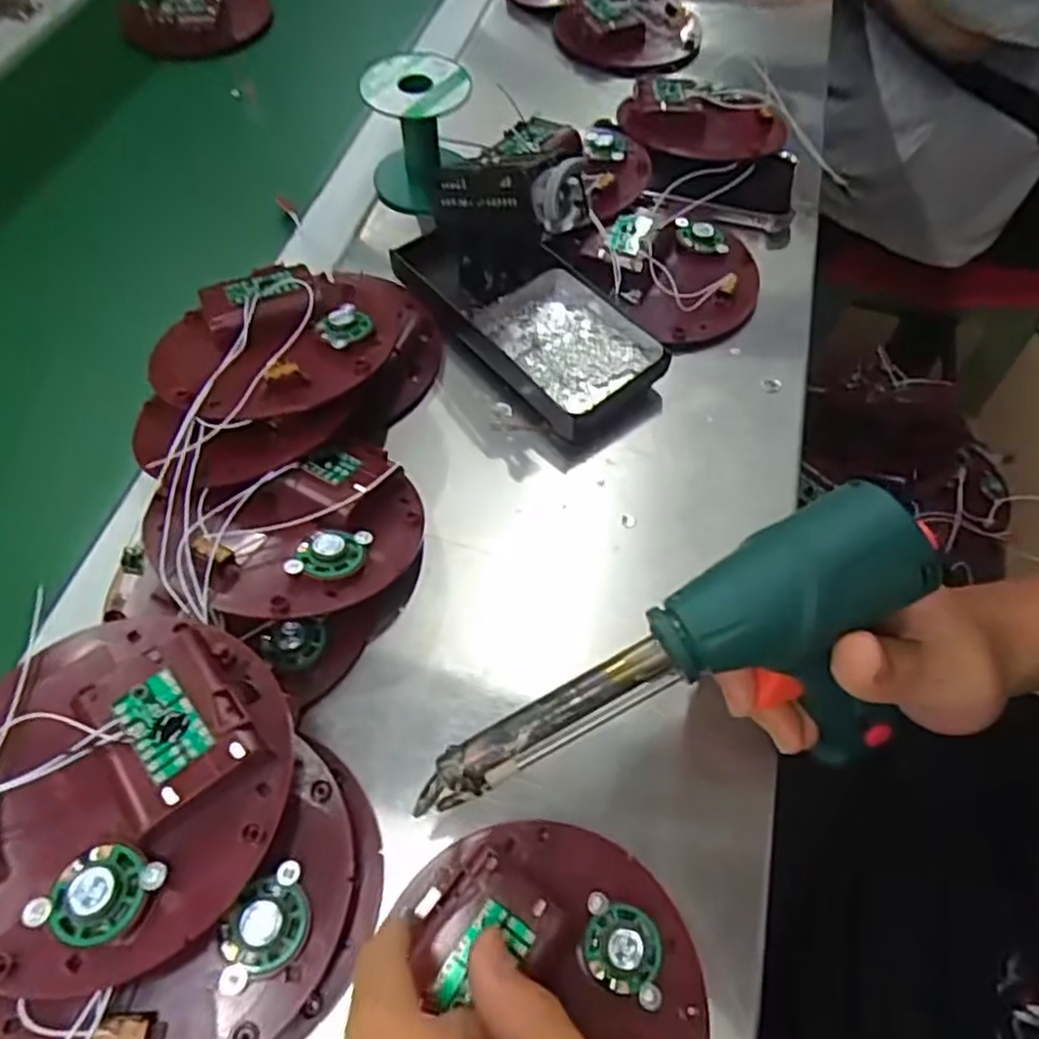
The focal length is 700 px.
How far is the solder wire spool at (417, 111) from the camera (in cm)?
46.4
